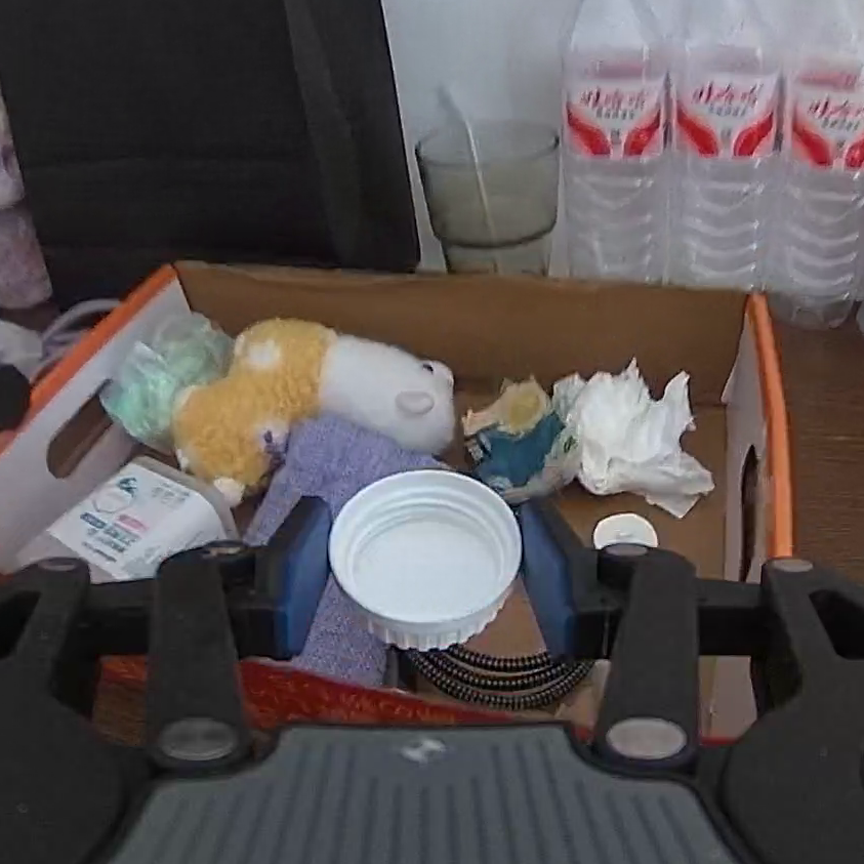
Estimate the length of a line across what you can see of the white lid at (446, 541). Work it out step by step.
Real size ≈ 3.2 cm
Opposite edges: (357, 608), (502, 500)
Size in the image = √((502 − 357)² + (608 − 500)²) = 181 px
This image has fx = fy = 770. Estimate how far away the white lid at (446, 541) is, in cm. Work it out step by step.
Depth = focal length × real size ÷ size in the image = 770 × 3.2 ÷ 181 = 13.6 cm
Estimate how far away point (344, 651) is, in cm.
26.4
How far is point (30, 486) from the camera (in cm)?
32.6
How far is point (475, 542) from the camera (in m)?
0.13
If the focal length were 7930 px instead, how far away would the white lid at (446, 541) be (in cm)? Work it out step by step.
Depth = focal length × real size ÷ size in the image = 7930 × 3.2 ÷ 181 = 140.2 cm
